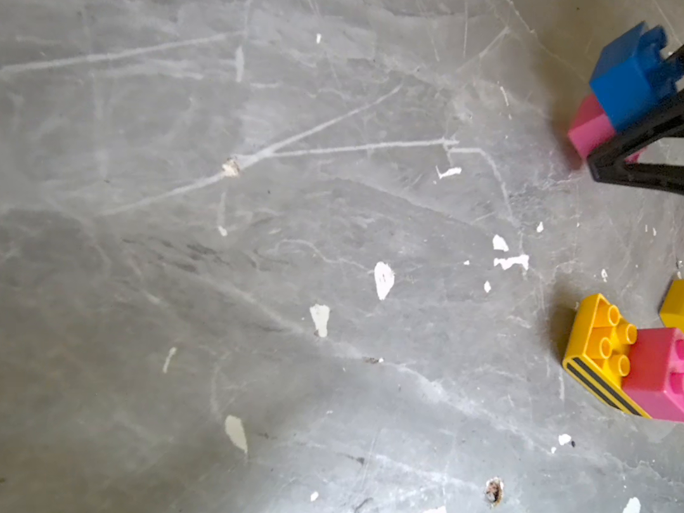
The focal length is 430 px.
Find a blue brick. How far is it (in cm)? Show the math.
Pixel: (631, 75)
Endpoints: (615, 40), (655, 106)
Size in pixels = √((655 - 615)² + (106 - 40)²) = 77 px
Actual size ≈ 3.4 cm
Depth = focal length × actual size / size in pixels = 430 × 3.4 / 77 = 19.0 cm
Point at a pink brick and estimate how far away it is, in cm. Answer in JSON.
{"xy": [587, 132], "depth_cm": 20.1}
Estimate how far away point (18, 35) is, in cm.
10.8
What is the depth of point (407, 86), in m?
0.173
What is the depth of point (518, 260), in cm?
19.8
